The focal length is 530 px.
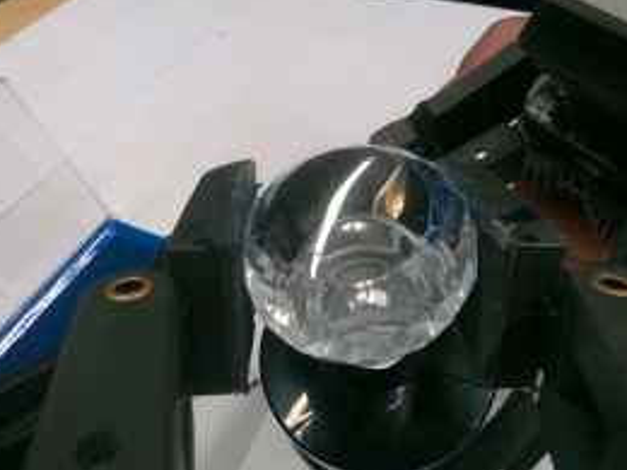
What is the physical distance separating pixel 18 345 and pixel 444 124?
20.0cm

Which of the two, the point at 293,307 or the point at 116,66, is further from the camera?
the point at 116,66

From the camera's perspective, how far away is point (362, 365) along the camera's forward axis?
3.56 inches

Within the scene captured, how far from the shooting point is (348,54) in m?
0.415

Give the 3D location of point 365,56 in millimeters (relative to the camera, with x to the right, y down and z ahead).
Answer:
(41, -140, 412)

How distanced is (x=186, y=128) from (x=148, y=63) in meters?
0.094

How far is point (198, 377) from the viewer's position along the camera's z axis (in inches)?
3.44

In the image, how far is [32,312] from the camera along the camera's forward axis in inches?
9.39

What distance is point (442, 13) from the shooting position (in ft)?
1.502

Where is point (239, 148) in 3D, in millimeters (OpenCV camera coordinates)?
(-47, -56, 340)

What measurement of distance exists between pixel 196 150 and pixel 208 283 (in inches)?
10.67

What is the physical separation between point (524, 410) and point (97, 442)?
0.103 metres

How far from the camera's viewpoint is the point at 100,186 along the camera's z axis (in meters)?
0.318

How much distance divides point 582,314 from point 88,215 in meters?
0.264

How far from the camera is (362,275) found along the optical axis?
8.8 centimetres

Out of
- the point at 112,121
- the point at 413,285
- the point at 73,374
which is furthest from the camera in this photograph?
the point at 112,121

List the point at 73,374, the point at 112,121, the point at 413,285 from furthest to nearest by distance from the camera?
1. the point at 112,121
2. the point at 413,285
3. the point at 73,374

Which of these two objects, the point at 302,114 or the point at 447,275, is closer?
the point at 447,275

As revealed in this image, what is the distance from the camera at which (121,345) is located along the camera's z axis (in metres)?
0.067

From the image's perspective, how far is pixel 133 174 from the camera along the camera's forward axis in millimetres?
325

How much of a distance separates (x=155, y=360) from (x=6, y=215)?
0.222 metres

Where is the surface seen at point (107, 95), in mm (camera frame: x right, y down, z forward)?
(-150, -102, 383)

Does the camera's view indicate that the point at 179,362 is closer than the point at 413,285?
Yes
